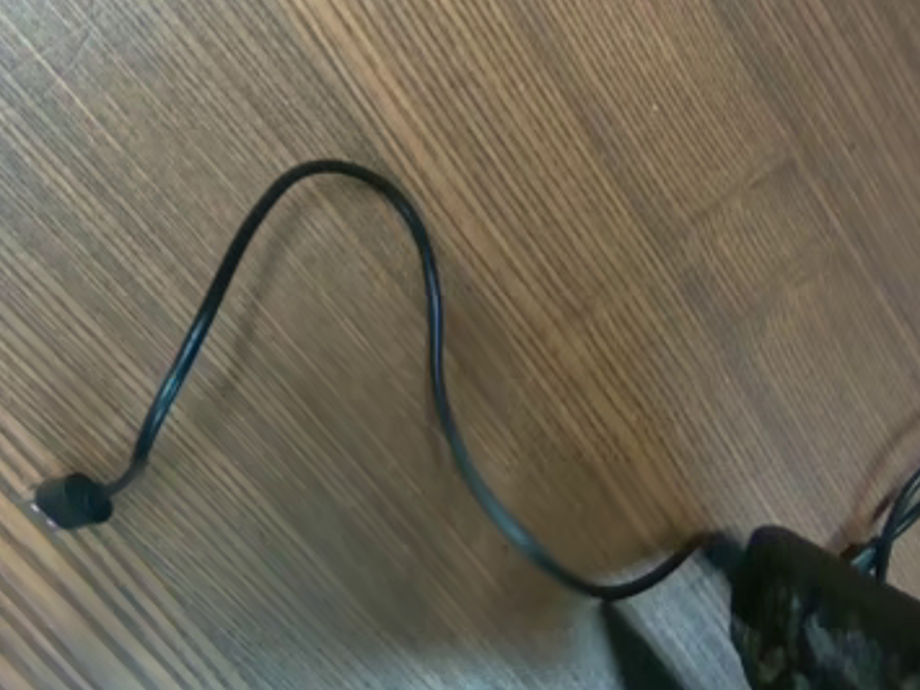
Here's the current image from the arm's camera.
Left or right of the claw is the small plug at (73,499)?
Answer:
left
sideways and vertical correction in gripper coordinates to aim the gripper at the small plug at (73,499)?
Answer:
left 7.1 centimeters; down 8.1 centimeters
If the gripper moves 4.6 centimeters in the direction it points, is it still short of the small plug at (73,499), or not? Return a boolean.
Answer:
true
